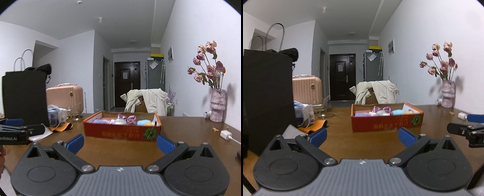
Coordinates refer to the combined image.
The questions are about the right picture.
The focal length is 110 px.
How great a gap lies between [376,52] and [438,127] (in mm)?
3197

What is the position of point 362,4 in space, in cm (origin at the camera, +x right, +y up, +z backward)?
(-1.1, 216.9, -185.7)

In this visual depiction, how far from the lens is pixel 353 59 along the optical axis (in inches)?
187.85

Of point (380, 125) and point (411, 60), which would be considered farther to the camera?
point (411, 60)

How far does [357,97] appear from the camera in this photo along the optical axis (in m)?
1.384

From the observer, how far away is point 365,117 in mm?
440

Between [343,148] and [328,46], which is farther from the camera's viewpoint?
[328,46]

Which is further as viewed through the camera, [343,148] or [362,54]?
[362,54]

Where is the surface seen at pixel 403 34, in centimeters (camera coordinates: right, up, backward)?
(72.9, 120.3, -169.5)

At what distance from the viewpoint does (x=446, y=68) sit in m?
0.693

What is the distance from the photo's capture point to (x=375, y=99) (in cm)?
139.5

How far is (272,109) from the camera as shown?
29.3 centimetres

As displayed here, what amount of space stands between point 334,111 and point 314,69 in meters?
2.670

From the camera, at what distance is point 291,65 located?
387 millimetres

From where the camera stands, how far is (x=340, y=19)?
98.68 inches

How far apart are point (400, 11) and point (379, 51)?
164.1 cm

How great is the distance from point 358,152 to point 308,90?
1.684 ft
